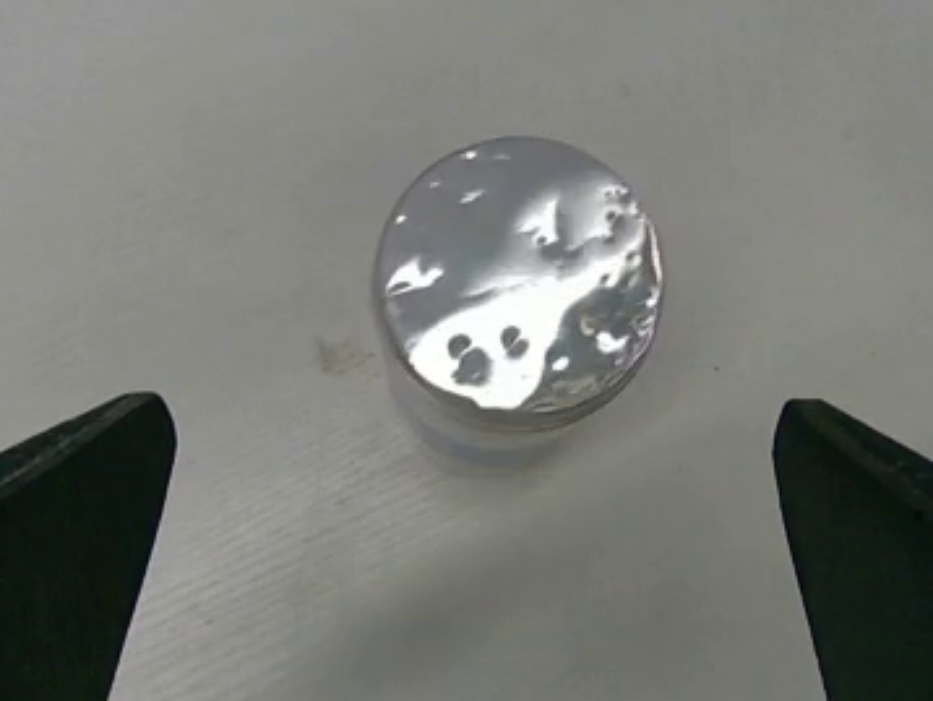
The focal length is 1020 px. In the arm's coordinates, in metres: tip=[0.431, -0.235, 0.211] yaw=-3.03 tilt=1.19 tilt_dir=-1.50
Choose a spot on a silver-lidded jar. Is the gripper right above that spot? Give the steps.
Silver-lidded jar: pixel (517, 254)
Where the gripper would land: (430, 528)
Error right in the picture: about 0.010 m
Error up in the picture: about 0.038 m
Picture right, in the arm's axes = (cos(yaw), sin(yaw)) = (cos(-3.03), sin(-3.03)) = (-0.994, -0.111)
Picture up, in the arm's axes = (-sin(yaw), cos(yaw)) = (0.111, -0.994)
Move = error right * picture right + error up * picture up = 0.010 * (-0.994, -0.111) + 0.038 * (0.111, -0.994) = (-0.006, -0.039) m
Target = tip + move = (0.431, -0.235) + (-0.006, -0.039) = (0.425, -0.274) m
Length of the move = sqrt((-0.006)^2 + (-0.039)^2) = 0.039 m
Lined up (within 0.02 m)? 0.039 >= 0.02, so no
